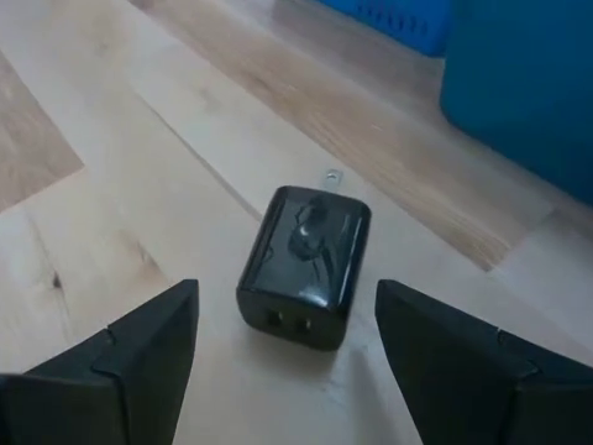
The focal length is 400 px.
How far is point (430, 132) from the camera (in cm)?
17.9
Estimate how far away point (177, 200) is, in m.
0.168
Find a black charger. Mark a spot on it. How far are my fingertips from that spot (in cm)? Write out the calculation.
Where the fingertips would meet: pixel (290, 294), depth ~ 10.9 cm
Black charger: pixel (294, 292), depth ~ 10.6 cm
Ahead = object depth - fingertip depth = 10.6 - 10.9 = -0.3 cm
Right of the fingertips ~ 0.1 cm
Down from the fingertips ~ -0.1 cm
Straight-line distance = sqrt(ahead**2 + right**2 + down**2) = sqrt((-0.3)**2 + 0.1**2 + (-0.1)**2) = 0.3 cm
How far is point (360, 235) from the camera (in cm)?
11.7
